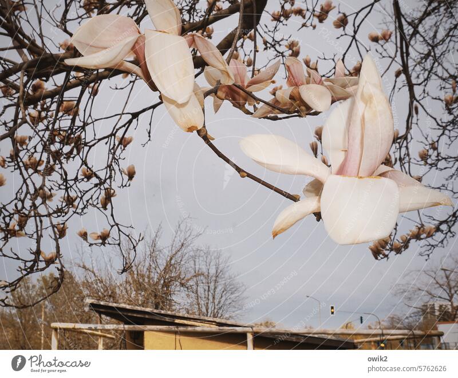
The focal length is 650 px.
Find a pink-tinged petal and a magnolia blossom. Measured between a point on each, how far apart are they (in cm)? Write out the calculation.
Pink-tinged petal: at (359, 120), depth ≈ 49.6 cm
Magnolia blossom: at (350, 172), depth ≈ 50.3 cm
Difference across the image ≈ 4.0 cm
Depth difference = 50.3 − 49.6 = 0.7 cm
Distance = √(difference across the image² + depth difference²) = √(4.0² + 0.7²) = 4.1 cm
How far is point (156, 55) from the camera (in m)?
0.50
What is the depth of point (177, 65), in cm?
49.5
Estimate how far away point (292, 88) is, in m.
0.57
